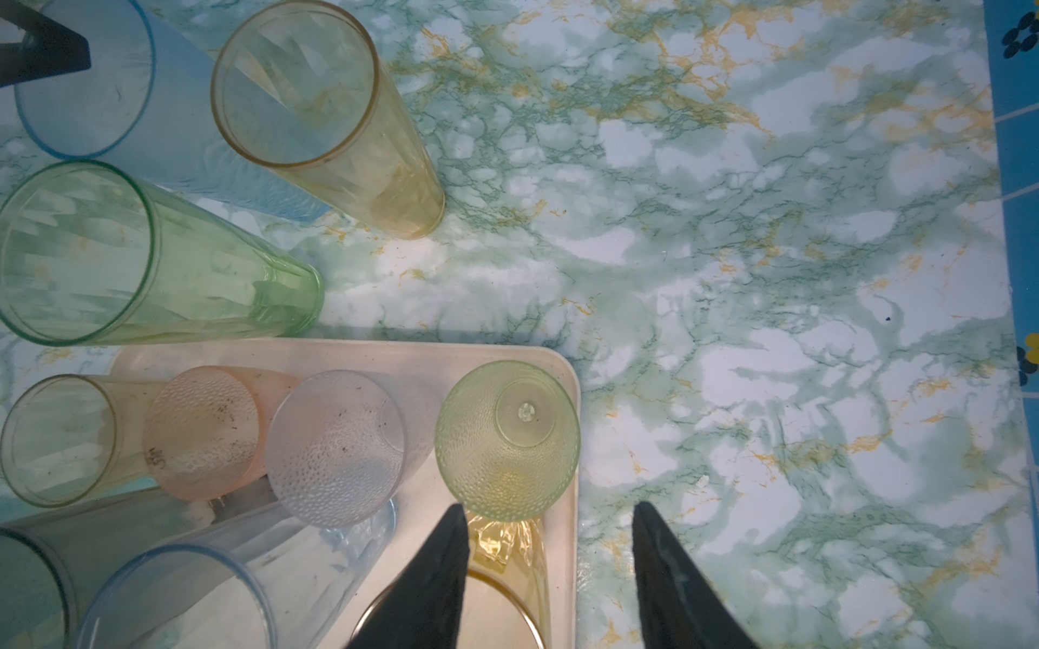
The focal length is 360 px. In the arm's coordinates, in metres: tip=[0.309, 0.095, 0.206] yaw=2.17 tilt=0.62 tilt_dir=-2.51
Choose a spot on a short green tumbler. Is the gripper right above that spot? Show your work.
Short green tumbler: pixel (506, 444)
Where the gripper would land: (548, 448)
Gap right in the picture: about -0.022 m
Gap up in the picture: about 0.002 m
Picture right, in the arm's axes = (cos(yaw), sin(yaw)) = (cos(2.17), sin(2.17)) = (-0.564, 0.826)
Picture up, in the arm's axes = (-sin(yaw), cos(yaw)) = (-0.826, -0.564)
Move = gap right * picture right + gap up * picture up = -0.022 * (-0.564, 0.826) + 0.002 * (-0.826, -0.564) = (0.011, -0.019) m
Target = tip + move = (0.309, 0.095) + (0.011, -0.019) = (0.320, 0.076) m
Length of the move = sqrt(0.011^2 + (-0.019)^2) = 0.022 m
Lined up (within 0.02 m)? 0.022 >= 0.02, so no
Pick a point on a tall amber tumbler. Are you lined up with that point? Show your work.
Tall amber tumbler: pixel (287, 73)
Where the gripper would land: (548, 448)
Gap right in the picture: about -0.141 m
Gap up in the picture: about 0.187 m
Picture right, in the arm's axes = (cos(yaw), sin(yaw)) = (cos(2.17), sin(2.17)) = (-0.564, 0.826)
Picture up, in the arm's axes = (-sin(yaw), cos(yaw)) = (-0.826, -0.564)
Move = gap right * picture right + gap up * picture up = -0.141 * (-0.564, 0.826) + 0.187 * (-0.826, -0.564) = (-0.075, -0.222) m
Target = tip + move = (0.309, 0.095) + (-0.075, -0.222) = (0.234, -0.127) m
Length of the move = sqrt((-0.075)^2 + (-0.222)^2) = 0.234 m
Lined up (within 0.02 m)? 0.234 >= 0.02, so no
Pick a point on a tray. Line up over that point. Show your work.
Tray: pixel (301, 357)
Where the gripper would land: (548, 448)
Gap right in the picture: about -0.203 m
Gap up in the picture: about 0.050 m
Picture right, in the arm's axes = (cos(yaw), sin(yaw)) = (cos(2.17), sin(2.17)) = (-0.564, 0.826)
Picture up, in the arm's axes = (-sin(yaw), cos(yaw)) = (-0.826, -0.564)
Move = gap right * picture right + gap up * picture up = -0.203 * (-0.564, 0.826) + 0.050 * (-0.826, -0.564) = (0.073, -0.196) m
Target = tip + move = (0.309, 0.095) + (0.073, -0.196) = (0.382, -0.101) m
Length of the move = sqrt(0.073^2 + (-0.196)^2) = 0.209 m
Lined up before the move (within 0.02 m)? 0.209 >= 0.02, so no
